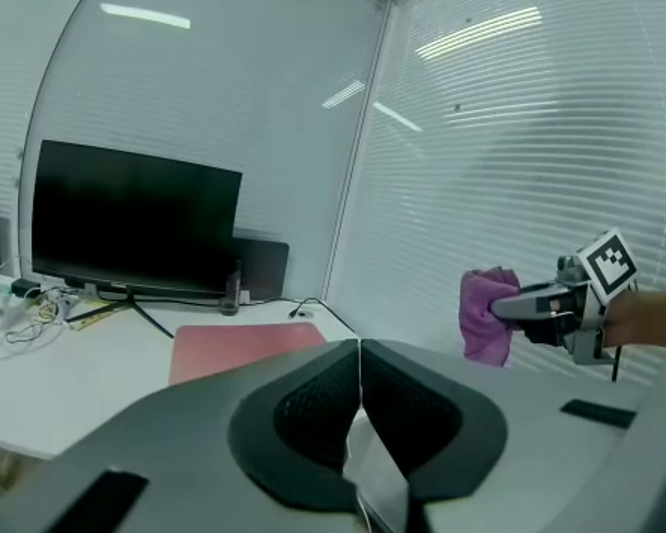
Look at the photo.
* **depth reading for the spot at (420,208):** 0.655 m
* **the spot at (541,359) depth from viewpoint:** 0.357 m
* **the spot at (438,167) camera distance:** 0.587 m
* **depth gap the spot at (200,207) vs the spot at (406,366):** 0.486 m
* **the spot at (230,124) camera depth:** 0.678 m
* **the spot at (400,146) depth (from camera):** 0.722 m
